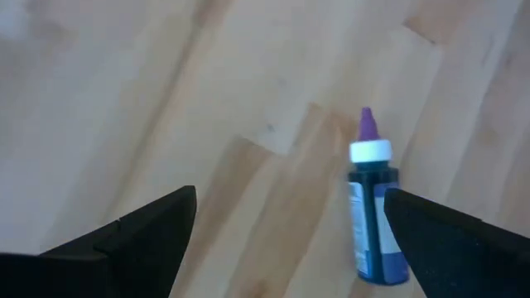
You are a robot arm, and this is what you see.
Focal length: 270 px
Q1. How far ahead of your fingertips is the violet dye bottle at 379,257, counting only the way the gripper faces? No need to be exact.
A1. 4 centimetres forward.

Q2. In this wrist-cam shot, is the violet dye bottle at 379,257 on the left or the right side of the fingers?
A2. Right, that's it.

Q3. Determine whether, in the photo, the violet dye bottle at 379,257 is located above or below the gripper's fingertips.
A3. In the photo, the violet dye bottle at 379,257 is below the gripper's fingertips.

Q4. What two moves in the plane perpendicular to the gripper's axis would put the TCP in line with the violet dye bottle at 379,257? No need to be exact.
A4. It's 6 centimetres right and 7 centimetres down.

